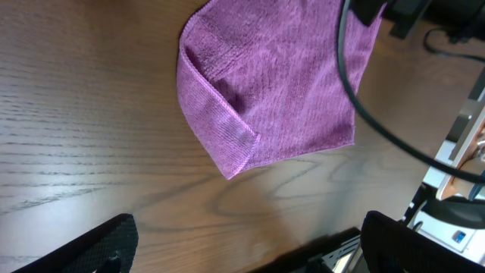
| L/R of the cloth seen at (267, 106) w.r.t. gripper | Right |
| the cloth seen at (267, 106) distance from lens | 27.8 cm |
